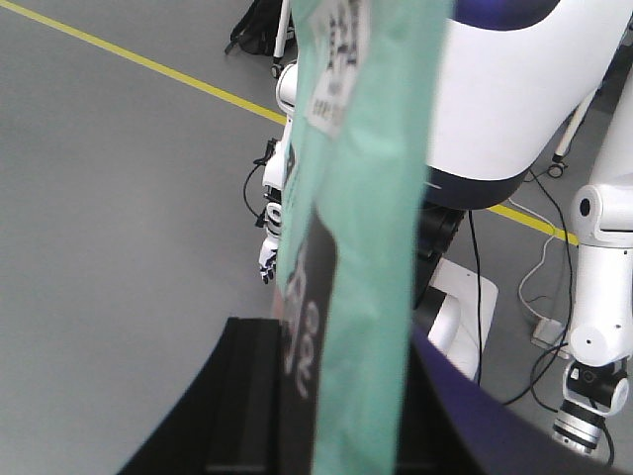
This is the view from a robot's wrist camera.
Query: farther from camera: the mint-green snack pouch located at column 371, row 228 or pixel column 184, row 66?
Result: Pixel column 184, row 66.
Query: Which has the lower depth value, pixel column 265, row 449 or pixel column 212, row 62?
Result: Pixel column 265, row 449.
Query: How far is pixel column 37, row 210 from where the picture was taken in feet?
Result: 5 ft.
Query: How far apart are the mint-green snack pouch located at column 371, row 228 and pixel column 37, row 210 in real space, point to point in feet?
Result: 6 ft.
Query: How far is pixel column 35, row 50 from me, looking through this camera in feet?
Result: 8 ft.
